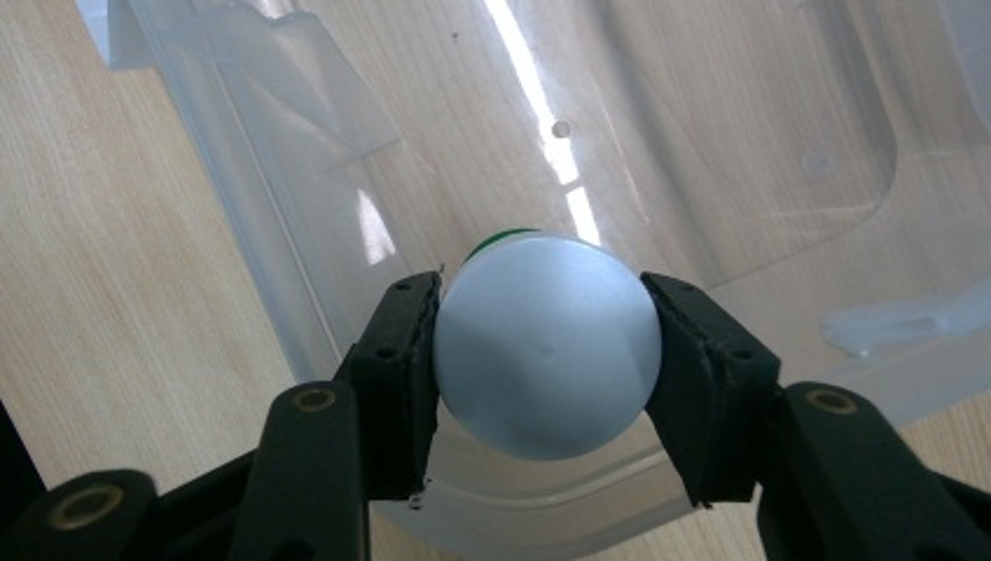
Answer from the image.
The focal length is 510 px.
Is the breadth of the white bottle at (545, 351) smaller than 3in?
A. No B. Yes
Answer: B
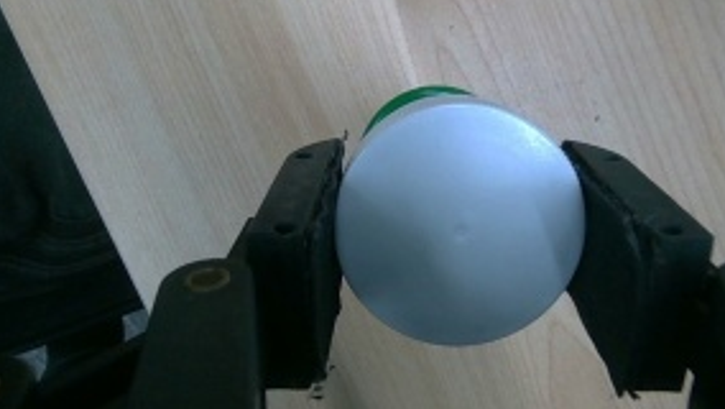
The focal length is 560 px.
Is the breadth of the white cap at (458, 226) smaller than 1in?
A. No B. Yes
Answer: A
